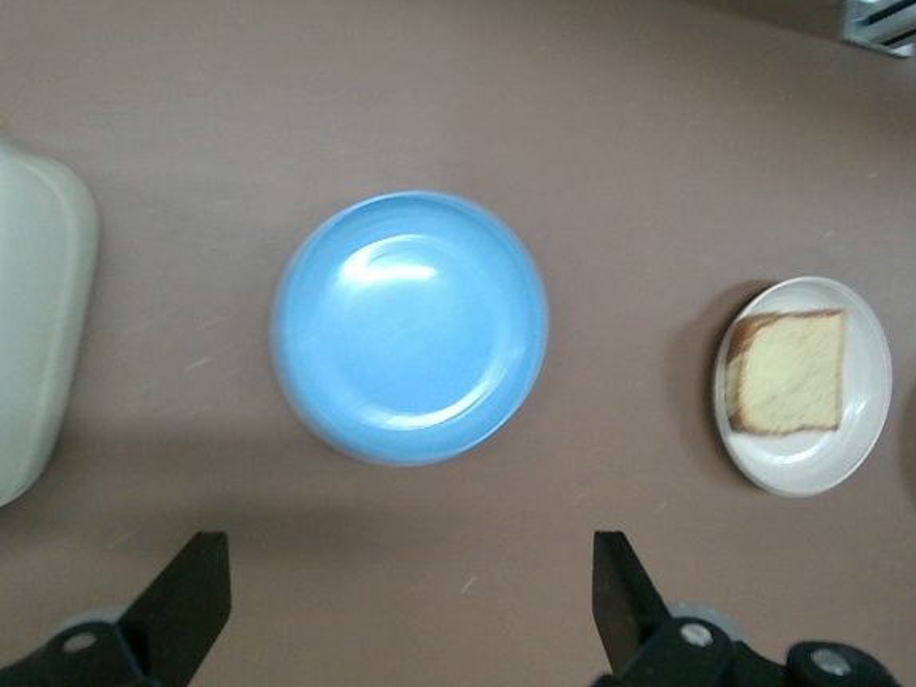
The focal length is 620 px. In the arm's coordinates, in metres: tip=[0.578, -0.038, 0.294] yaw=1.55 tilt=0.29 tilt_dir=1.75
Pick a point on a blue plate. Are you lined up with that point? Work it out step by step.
Blue plate: pixel (409, 321)
Going straight down, the gripper lands at: (326, 387)
Offset right in the image ≈ 0.064 m
Offset up in the image ≈ 0.045 m
Image right, in the arm's axes = (cos(yaw), sin(yaw)) = (cos(1.55), sin(1.55)) = (0.021, 1.000)
Image up, in the arm's axes = (-sin(yaw), cos(yaw)) = (-1.000, 0.021)
Move = offset right × image right + offset up × image up = 0.064 × (0.021, 1.000) + 0.045 × (-1.000, 0.021) = (-0.044, 0.065) m
New position = tip + move = (0.578, -0.038) + (-0.044, 0.065) = (0.534, 0.027) m
Distance to move = √((-0.044)² + 0.065²) = 0.078 m
Lined up (within 0.02 m)? 0.078 ≥ 0.02, so no
